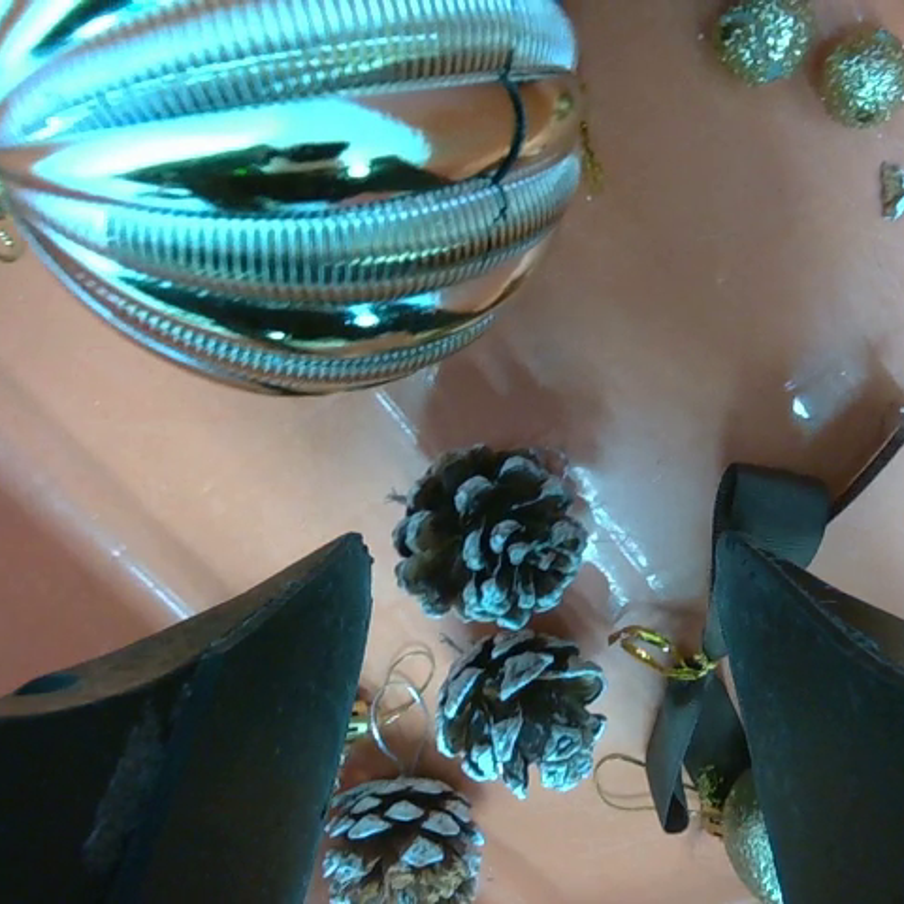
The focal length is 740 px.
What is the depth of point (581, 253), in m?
0.15
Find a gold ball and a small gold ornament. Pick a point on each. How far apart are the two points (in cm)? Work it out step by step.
Gold ball: at (763, 36), depth ~ 11.7 cm
Small gold ornament: at (742, 827), depth ~ 18.2 cm
Gap in the image plane ~ 16.0 cm
Depth gap = 18.2 - 11.7 = 6.5 cm
Distance = sqrt(gap in the image plane**2 + depth gap**2) = sqrt(16.0**2 + 6.5**2) = 17.3 cm
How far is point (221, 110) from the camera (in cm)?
7.4
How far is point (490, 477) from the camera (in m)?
0.15
